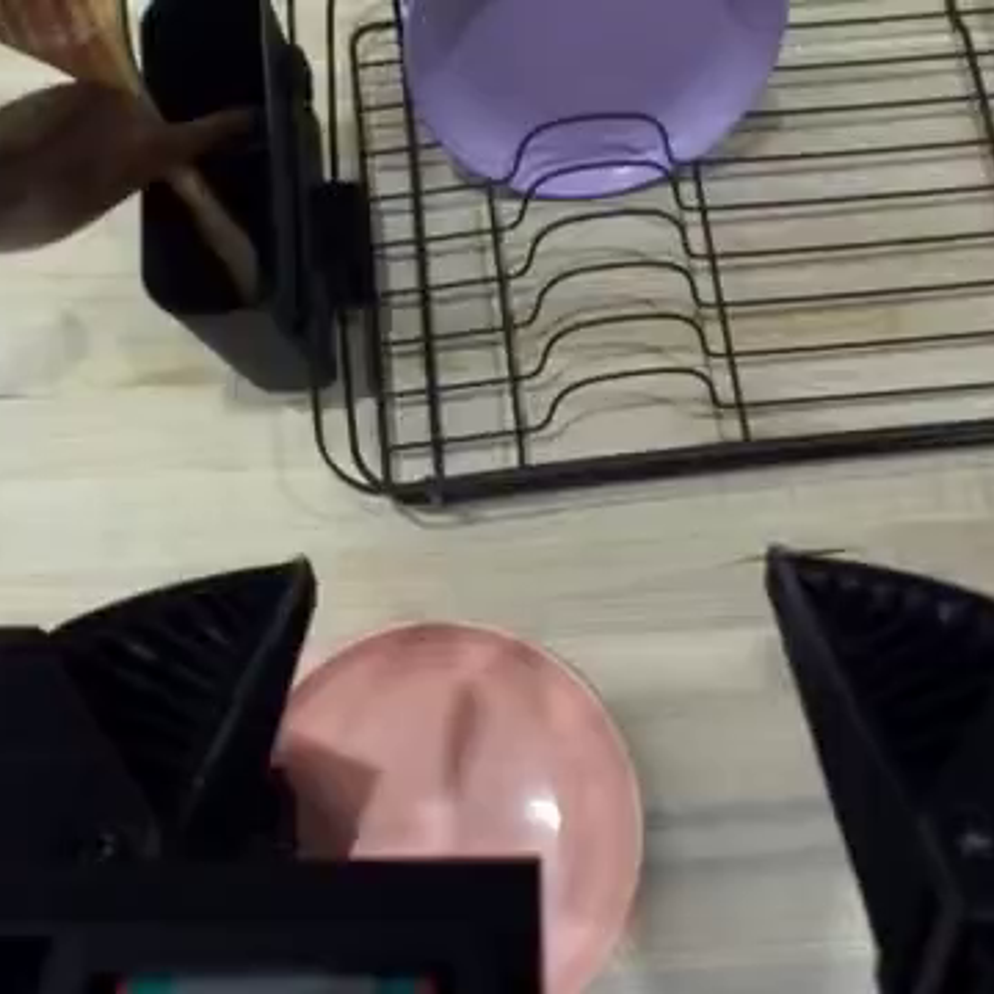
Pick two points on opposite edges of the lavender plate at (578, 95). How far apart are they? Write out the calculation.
Real size ≈ 16.5 cm
Edges: (415, 99), (755, 99)
Apparent size = 755 − 415 = 340 px
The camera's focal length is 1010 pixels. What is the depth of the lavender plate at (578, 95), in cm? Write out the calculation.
Distance from the camera = focal length × real size / apparent size = 1010 × 16.5 / 340 = 49.0 cm
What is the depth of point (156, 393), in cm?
50.5
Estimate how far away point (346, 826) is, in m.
0.447
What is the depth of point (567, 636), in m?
0.473
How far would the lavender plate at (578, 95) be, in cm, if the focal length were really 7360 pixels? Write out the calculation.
Distance from the camera = focal length × real size / apparent size = 7360 × 16.5 / 340 = 357.2 cm
